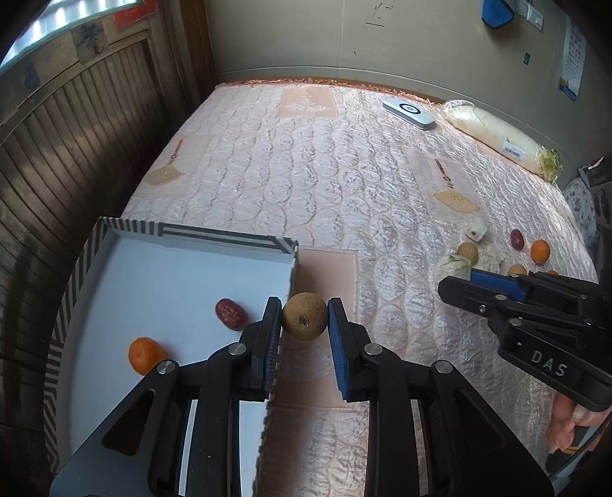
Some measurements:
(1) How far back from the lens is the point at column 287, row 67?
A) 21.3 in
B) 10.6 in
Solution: A
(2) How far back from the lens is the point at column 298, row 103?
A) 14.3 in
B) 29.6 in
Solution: A
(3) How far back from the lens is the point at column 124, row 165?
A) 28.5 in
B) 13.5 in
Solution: B
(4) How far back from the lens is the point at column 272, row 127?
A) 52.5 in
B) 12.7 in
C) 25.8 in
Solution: B
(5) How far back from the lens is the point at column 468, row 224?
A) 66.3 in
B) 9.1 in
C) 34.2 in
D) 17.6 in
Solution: B
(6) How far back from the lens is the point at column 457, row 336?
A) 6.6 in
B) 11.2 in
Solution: A
